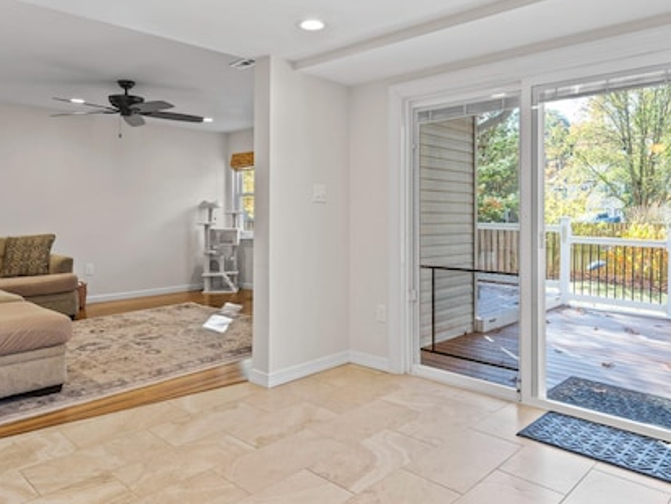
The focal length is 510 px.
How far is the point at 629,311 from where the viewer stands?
121 inches

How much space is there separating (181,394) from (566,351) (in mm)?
2472

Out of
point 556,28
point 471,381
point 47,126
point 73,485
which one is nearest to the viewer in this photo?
point 73,485

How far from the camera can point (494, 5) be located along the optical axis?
2557 millimetres

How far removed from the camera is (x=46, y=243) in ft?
18.5

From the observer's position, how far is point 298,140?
3624 mm

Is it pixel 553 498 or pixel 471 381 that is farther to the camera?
pixel 471 381

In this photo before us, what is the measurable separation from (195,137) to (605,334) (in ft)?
20.2

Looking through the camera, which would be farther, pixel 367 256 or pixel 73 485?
pixel 367 256

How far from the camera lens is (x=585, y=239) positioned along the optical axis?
309 cm

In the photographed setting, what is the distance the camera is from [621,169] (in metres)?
2.92

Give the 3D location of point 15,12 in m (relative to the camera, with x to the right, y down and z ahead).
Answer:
(-2.05, -1.53, 3.08)

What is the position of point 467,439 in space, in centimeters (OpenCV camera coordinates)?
(67, 96, 274)

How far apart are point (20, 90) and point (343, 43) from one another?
391 centimetres

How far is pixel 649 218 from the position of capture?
9.32ft

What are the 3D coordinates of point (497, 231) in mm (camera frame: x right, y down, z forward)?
(1051, -139, 3398)

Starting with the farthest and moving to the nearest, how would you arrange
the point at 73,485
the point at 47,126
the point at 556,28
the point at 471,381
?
the point at 47,126 > the point at 471,381 > the point at 556,28 > the point at 73,485

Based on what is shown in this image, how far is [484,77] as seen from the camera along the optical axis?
3.27 metres

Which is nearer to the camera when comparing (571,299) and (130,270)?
(571,299)

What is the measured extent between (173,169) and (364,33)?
16.7ft

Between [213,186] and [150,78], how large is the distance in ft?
10.4

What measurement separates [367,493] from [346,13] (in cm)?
234

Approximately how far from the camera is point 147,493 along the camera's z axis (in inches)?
85.0
